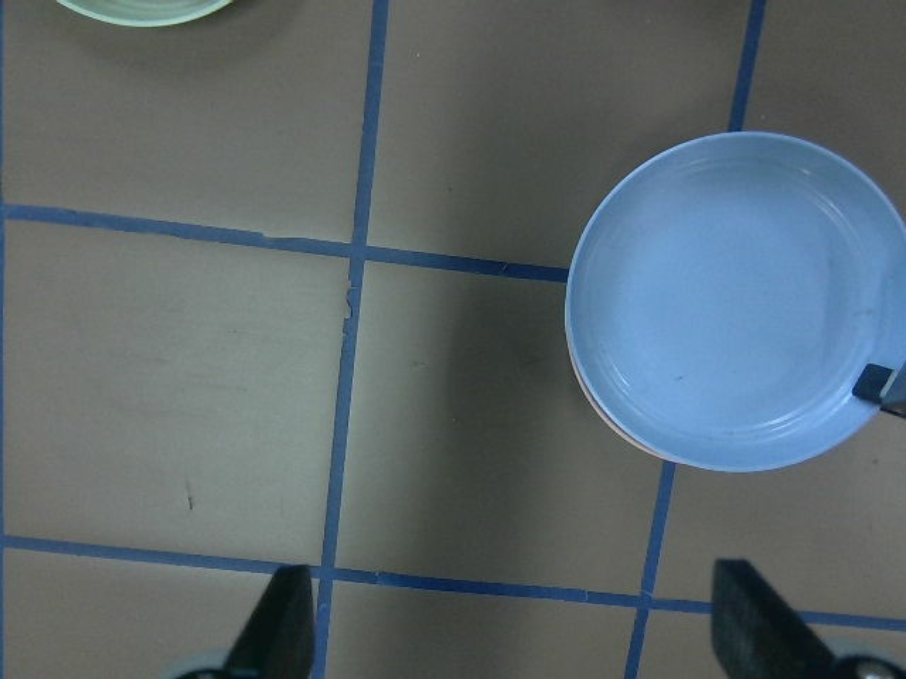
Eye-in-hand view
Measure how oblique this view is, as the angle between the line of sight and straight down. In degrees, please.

Around 10 deg

